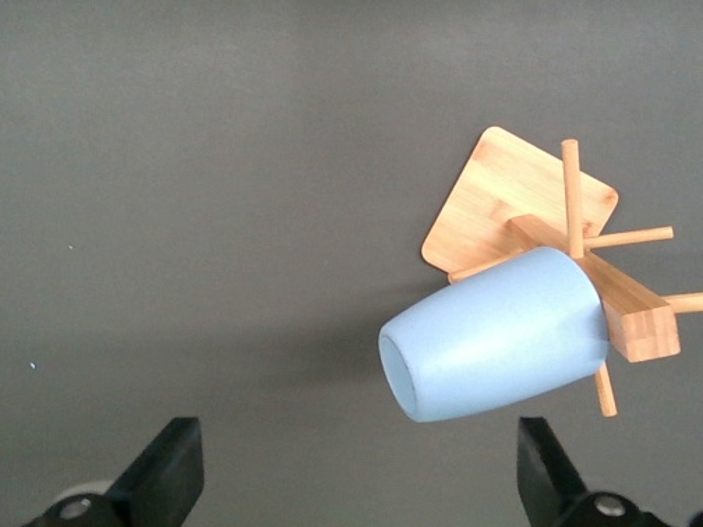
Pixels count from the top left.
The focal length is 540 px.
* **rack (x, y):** 520,195
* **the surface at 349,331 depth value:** 61.8 centimeters
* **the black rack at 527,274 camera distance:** Not found
